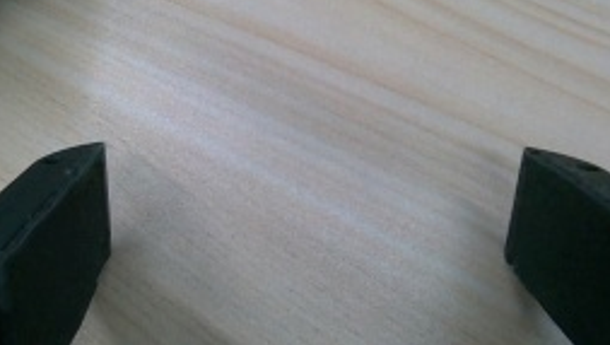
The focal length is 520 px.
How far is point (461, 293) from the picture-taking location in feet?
0.345

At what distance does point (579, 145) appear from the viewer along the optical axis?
0.121 meters

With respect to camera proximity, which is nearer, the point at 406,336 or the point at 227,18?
the point at 406,336

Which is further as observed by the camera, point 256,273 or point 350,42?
point 350,42

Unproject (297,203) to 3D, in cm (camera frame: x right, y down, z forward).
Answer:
(-0.2, 0.6, 11.0)

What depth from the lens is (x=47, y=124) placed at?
0.112m

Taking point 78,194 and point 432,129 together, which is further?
point 432,129

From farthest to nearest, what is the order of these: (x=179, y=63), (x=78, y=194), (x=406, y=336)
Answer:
(x=179, y=63)
(x=406, y=336)
(x=78, y=194)

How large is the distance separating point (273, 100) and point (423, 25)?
0.044m

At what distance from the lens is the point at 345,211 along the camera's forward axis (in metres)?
0.110

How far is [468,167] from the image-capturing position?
117 millimetres

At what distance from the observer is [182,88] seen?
119 mm

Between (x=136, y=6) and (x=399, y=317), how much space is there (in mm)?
96

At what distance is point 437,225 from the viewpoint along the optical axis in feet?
0.362

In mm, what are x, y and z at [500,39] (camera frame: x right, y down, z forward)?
(48, -33, 132)

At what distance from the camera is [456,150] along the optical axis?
0.118m

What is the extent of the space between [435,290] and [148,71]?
0.260 ft

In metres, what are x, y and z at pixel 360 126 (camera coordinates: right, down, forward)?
(0.012, -0.010, 0.119)

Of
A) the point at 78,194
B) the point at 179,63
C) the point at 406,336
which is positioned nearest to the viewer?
the point at 78,194

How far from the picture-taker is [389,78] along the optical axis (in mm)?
125

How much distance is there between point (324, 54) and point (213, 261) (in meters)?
0.056

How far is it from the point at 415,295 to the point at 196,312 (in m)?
0.042

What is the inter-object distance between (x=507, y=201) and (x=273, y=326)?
55mm
